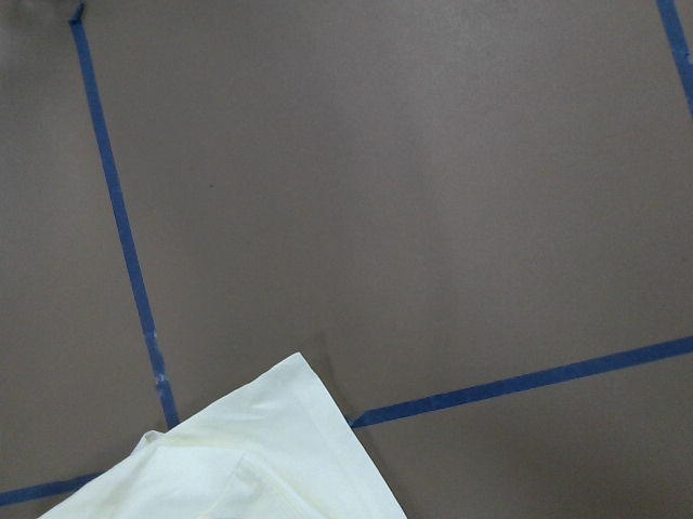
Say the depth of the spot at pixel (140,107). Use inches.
That's 14.8 in.

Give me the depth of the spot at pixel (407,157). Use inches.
The spot at pixel (407,157) sits about 13.5 in away.

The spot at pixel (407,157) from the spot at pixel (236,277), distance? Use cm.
Roughly 14.7 cm.

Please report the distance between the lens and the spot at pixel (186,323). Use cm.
Depth: 36.3 cm.

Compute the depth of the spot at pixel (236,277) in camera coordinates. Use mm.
Looks like 359 mm.

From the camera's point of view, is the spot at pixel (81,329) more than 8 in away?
yes

